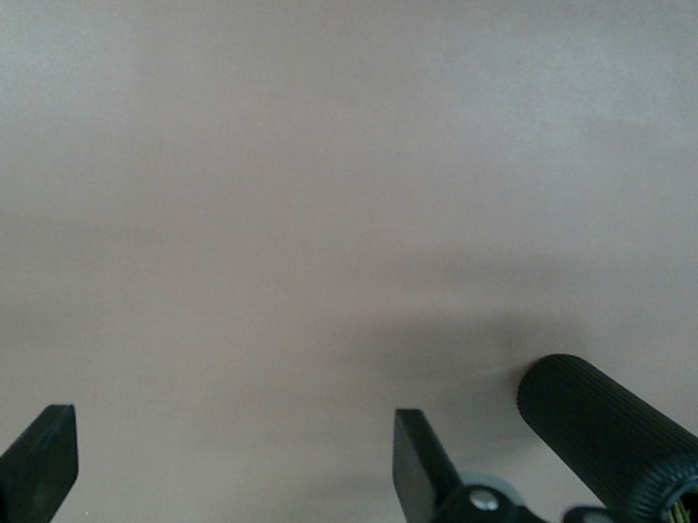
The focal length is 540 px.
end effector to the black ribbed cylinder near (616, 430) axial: 27.1 cm
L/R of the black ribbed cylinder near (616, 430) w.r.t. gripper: Right
